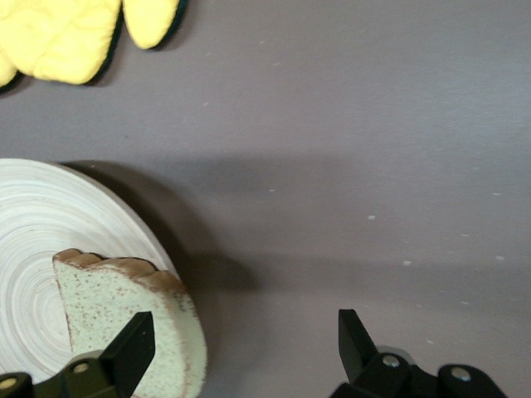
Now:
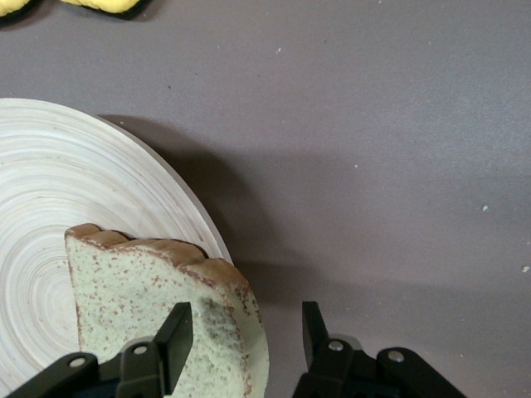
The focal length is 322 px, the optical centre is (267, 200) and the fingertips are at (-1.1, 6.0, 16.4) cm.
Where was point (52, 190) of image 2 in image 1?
[41, 224]
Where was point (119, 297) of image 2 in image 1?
[95, 305]
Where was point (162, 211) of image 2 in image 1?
[123, 237]
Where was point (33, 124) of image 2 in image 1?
[21, 176]
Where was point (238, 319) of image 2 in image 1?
[175, 315]
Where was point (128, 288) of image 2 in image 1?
[101, 297]
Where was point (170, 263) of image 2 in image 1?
[127, 276]
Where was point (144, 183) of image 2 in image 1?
[108, 216]
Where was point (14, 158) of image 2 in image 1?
[9, 202]
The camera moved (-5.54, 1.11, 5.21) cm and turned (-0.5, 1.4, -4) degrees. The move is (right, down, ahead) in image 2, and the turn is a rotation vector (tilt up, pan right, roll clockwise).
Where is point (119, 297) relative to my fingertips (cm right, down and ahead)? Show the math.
Same point in image 1: (95, 305)
Lens distortion: small
Without the rotation = (95, 305) rotated by (0.5, -1.4, 4) degrees = (78, 291)
Parallax in x = 78 - 119 = -41 px
Pixels from centre = 78 - 267 = -189 px
Depth = (focal length * move right - pixels from centre * move ahead) / parallax = (322 * (-5.54) - (-189) * 5.21) / (-41) = (-1783.88 - (-984.69)) / (-41) = -799.19 / (-41) = 19.5 cm
Right of the camera = (x - centre x) * depth / focal length = (119 - 267) * 19.5 / 322 = -9.0 cm
Down from the camera = (y - centre y) * depth / focal length = (297 - 200) * 19.5 / 322 = 5.9 cm
From the fingertips = (right, down, depth) - fingertips = (-9.0, 5.9, 19.5) - (-1.1, 6.0, 16.4) = (-7.9, -0.1, 3.1) cm
Is that point where the fingertips would close? no
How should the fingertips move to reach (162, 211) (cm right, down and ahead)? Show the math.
Same point in image 1: (123, 237)
Lens distortion: small
Without the rotation = (123, 237) rotated by (0.5, -1.4, 4) degrees = (111, 224)
Parallax in x = 111 - 162 = -51 px
Pixels from centre = 111 - 267 = -156 px
Depth = (focal length * move right - pixels from centre * move ahead) / parallax = (322 * (-5.54) - (-156) * 5.21) / (-51) = (-1783.88 - (-812.76)) / (-51) = -971.12 / (-51) = 19.0 cm
Right of the camera = (x - centre x) * depth / focal length = (162 - 267) * 19.0 / 322 = -6.2 cm
Down from the camera = (y - centre y) * depth / focal length = (211 - 200) * 19.0 / 322 = 0.6 cm
From the fingertips = (right, down, depth) - fingertips = (-6.2, 0.6, 19.0) - (-1.1, 6.0, 16.4) = (-5.1, -5.4, 2.6) cm
Is that point where the fingertips would close? no
